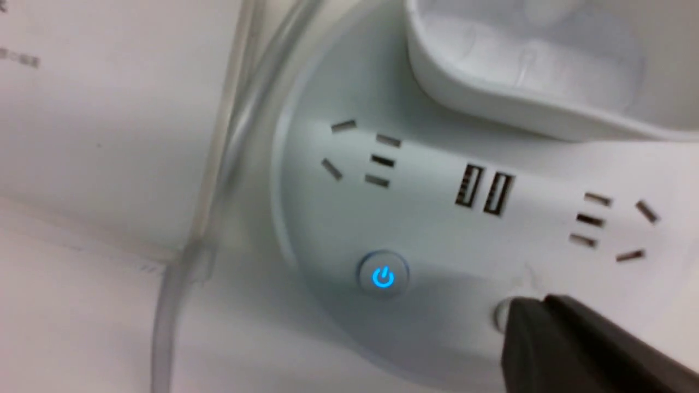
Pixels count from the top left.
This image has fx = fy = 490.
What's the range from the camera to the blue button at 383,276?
16.2 cm

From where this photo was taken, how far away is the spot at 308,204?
16.3 cm

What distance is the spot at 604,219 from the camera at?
15.3 cm

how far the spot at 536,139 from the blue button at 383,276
6.4 cm

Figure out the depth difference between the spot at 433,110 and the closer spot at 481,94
4.7 cm

